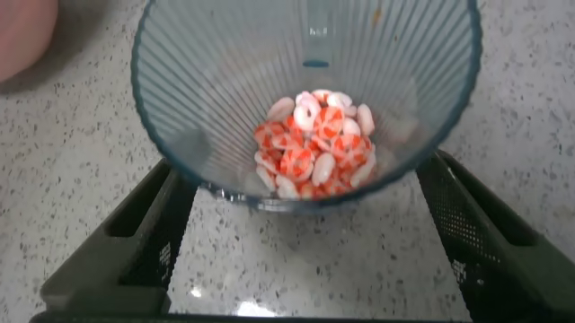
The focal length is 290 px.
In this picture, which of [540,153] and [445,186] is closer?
[445,186]

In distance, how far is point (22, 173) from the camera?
0.648 feet

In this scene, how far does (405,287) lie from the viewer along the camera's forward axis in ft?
0.489

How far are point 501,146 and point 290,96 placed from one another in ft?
0.393

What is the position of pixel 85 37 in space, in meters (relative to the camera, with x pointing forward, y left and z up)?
(0.219, 0.152, 0.097)

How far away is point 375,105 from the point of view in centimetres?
14.5

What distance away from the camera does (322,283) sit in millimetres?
155

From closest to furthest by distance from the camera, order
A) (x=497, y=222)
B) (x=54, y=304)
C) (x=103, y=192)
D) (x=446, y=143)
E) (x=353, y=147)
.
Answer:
1. (x=54, y=304)
2. (x=497, y=222)
3. (x=353, y=147)
4. (x=446, y=143)
5. (x=103, y=192)

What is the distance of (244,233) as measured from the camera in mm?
167

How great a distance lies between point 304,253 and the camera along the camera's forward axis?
0.160 metres

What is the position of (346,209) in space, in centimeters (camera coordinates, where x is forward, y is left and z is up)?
(16.3, -3.4, -2.5)

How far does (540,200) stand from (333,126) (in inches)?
4.52

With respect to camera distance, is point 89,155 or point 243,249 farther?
point 89,155

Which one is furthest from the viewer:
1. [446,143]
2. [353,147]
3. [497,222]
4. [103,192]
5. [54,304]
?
[103,192]

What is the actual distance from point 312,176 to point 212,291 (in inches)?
3.37

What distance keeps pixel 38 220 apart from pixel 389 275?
21.9cm

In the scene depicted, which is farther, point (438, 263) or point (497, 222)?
point (438, 263)

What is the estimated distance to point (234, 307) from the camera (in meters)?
0.158

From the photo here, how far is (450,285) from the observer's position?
0.146 metres

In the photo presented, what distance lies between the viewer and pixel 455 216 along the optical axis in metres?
0.093

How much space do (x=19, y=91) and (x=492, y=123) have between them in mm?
321

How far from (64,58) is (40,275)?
15.4cm

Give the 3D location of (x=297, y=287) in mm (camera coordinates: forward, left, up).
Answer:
(156, -7, -66)
